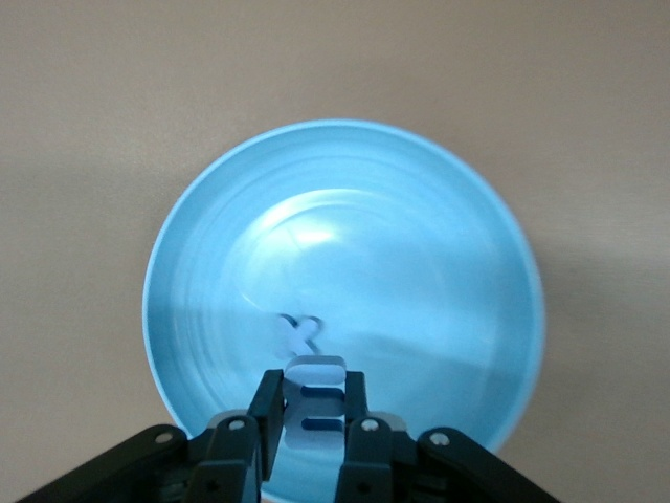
How far back from the lens is the point at (x=516, y=125)?
21 cm
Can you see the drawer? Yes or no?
No
I need the actual distance from the point at (x=155, y=287) to the pale blue letter at pixel (x=315, y=402), not the on-screen one. If it isn't there, say 'null'.
12 cm
